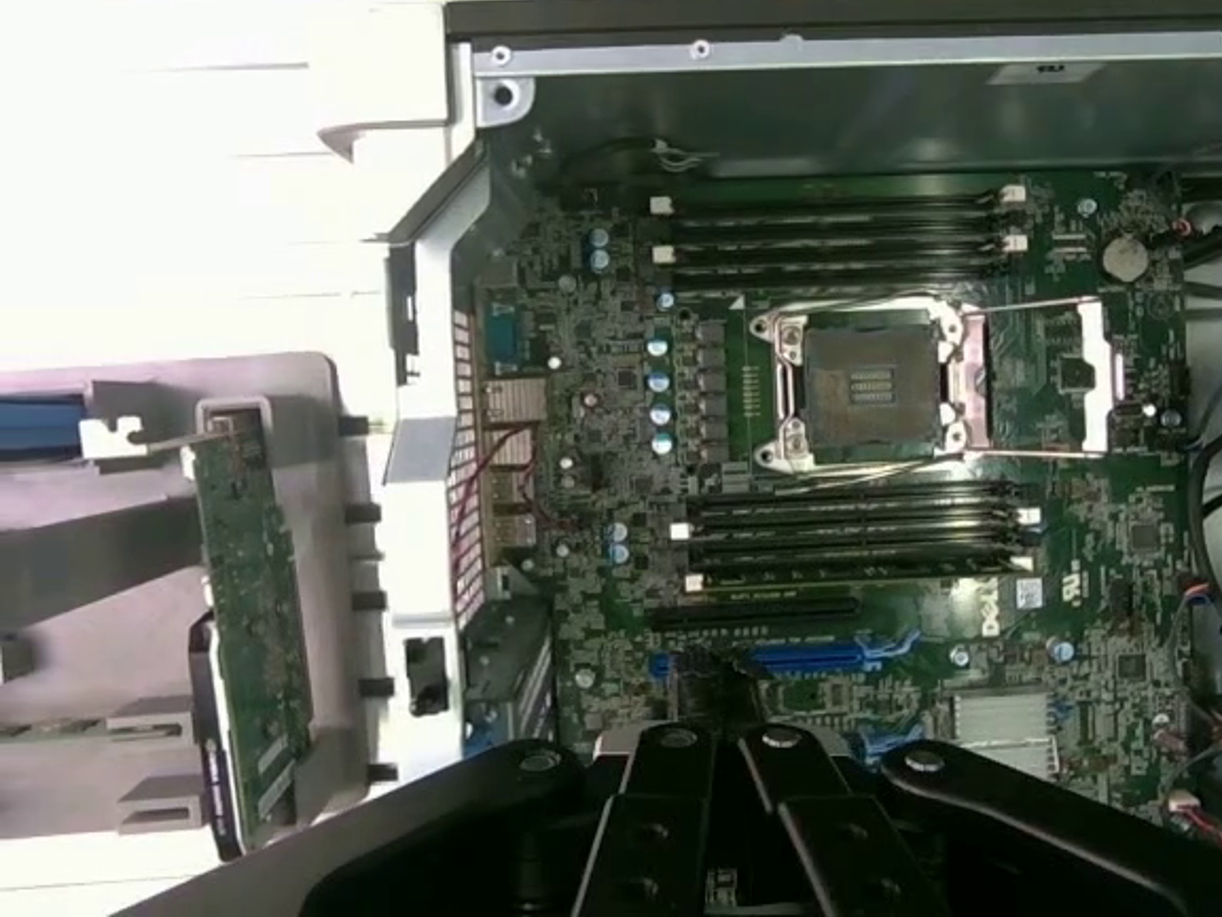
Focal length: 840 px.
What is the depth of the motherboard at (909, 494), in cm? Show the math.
Real size ≈ 30.2 cm
Endpoints: (486, 494), (1178, 494)
Size in pixels = 1178 - 486 = 692 px
Depth = focal length * real size / size in pixels = 840 * 30.2 / 692 = 36.7 cm
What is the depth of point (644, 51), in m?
0.207
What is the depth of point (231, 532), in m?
0.303
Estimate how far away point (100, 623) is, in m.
0.367
